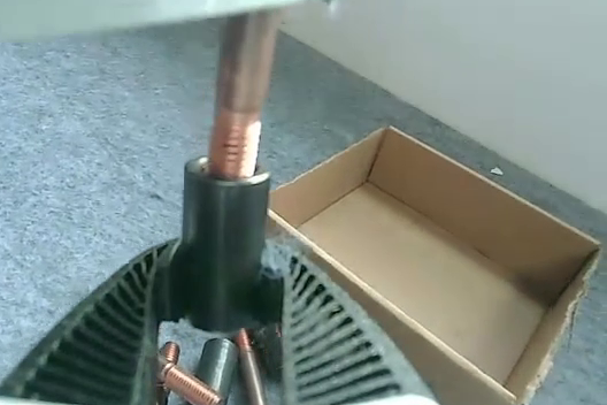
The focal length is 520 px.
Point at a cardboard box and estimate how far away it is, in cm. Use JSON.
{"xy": [470, 274], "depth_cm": 34.7}
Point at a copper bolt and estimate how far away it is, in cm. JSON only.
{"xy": [197, 394], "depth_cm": 22.6}
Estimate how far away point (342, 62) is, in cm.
59.3
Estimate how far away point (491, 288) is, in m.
0.34
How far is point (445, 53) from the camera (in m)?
0.50
